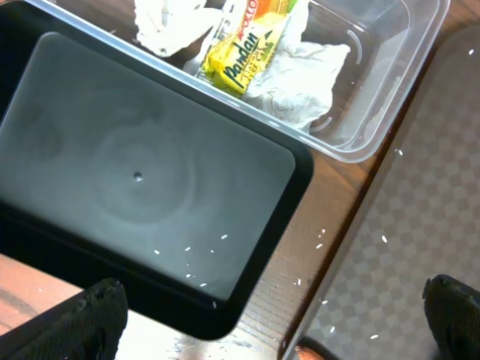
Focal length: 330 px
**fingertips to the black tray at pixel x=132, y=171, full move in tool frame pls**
left 12.7 cm, then down 5.3 cm, then forward 19.8 cm

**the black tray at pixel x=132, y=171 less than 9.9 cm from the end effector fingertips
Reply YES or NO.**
NO

